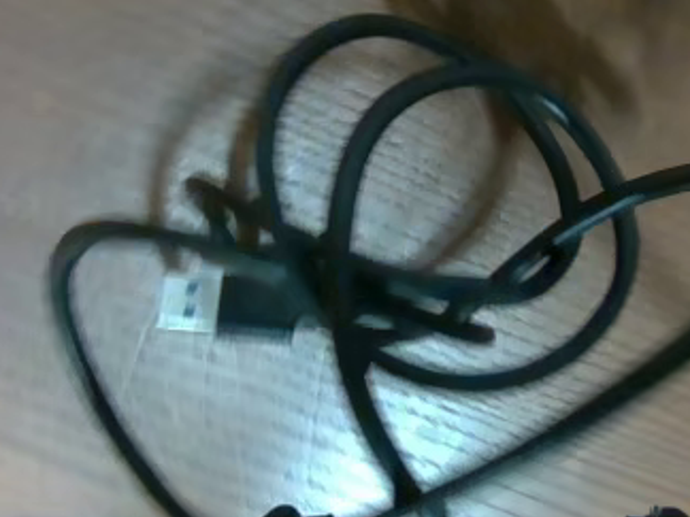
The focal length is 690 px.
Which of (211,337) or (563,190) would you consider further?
(211,337)

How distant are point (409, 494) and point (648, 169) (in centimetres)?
11.2

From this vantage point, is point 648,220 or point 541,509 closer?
point 648,220

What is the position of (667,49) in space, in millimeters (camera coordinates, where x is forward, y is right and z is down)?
(146, 71, -47)

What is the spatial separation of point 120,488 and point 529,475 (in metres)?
0.12

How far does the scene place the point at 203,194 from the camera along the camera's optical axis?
0.17 metres

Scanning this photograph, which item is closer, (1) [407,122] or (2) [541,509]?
(1) [407,122]

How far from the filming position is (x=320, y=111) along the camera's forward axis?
6.37 inches

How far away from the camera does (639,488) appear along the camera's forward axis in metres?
0.19

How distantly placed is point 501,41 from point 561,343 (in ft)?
0.25

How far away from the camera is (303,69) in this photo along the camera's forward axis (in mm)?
159

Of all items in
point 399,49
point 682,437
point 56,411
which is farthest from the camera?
point 56,411

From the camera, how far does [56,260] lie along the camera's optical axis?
0.604ft

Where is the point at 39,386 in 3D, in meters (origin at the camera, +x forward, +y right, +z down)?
(0.199, -0.079, 0.034)

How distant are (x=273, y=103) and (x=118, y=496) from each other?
124 mm

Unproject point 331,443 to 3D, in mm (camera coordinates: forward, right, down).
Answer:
(194, -3, 52)

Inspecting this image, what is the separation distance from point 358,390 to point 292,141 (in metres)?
0.07

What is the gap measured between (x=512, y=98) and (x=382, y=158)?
33 mm

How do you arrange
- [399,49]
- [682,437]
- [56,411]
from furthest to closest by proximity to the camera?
[56,411] → [682,437] → [399,49]

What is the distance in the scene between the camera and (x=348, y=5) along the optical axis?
0.15 metres

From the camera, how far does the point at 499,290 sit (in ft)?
0.56

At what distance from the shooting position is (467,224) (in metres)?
0.17

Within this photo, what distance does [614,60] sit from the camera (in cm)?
14.8
